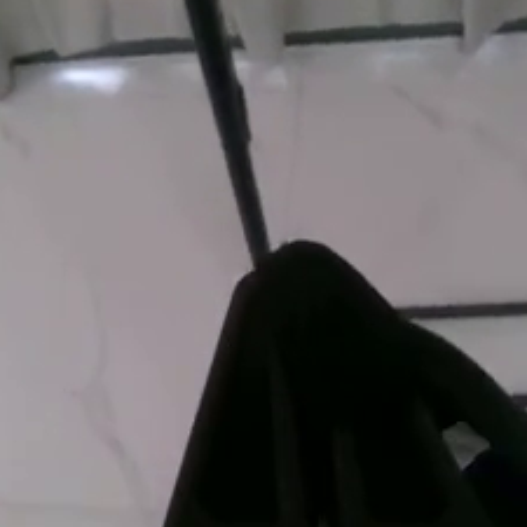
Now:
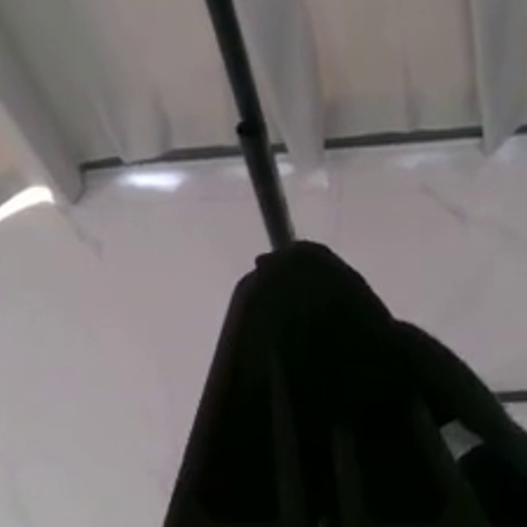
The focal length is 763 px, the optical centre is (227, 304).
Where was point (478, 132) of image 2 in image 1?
[459, 29]
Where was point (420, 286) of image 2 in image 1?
[390, 195]
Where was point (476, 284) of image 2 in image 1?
[450, 191]
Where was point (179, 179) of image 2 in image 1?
[120, 75]
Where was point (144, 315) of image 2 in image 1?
[72, 220]
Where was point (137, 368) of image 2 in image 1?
[60, 278]
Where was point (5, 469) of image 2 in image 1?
out of view
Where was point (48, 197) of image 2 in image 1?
out of view
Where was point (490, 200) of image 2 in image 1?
[469, 102]
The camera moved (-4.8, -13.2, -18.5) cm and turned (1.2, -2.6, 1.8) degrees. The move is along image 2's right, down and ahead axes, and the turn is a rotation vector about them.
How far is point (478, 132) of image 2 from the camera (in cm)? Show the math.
Match in image 1: (459, 29)
Lens distortion: small
Corrected for the turn = (459, 29) rotated by (-1.2, 2.6, -1.8) degrees = (487, 35)
Shift in y = 35 - 132 = -97 px
Pixels from centre = 35 - 304 = -269 px
Depth = (focal length * move down - pixels from centre * move ahead) / shift = (763 * (-13.2) - (-269) * (-18.5)) / (-97) = (-10071.6 - 4976.5) / (-97) = -15048.1 / (-97) = 155.1 cm
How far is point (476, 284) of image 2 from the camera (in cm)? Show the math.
Match in image 1: (450, 191)
Lens distortion: small
Corrected for the turn = (450, 191) rotated by (-1.2, 2.6, -1.8) degrees = (484, 198)
Shift in y = 198 - 284 = -86 px
Pixels from centre = 198 - 304 = -106 px
Depth = (focal length * move down - pixels from centre * move ahead) / shift = (763 * (-13.2) - (-106) * (-18.5)) / (-86) = (-10071.6 - 1961) / (-86) = -12032.6 / (-86) = 139.9 cm
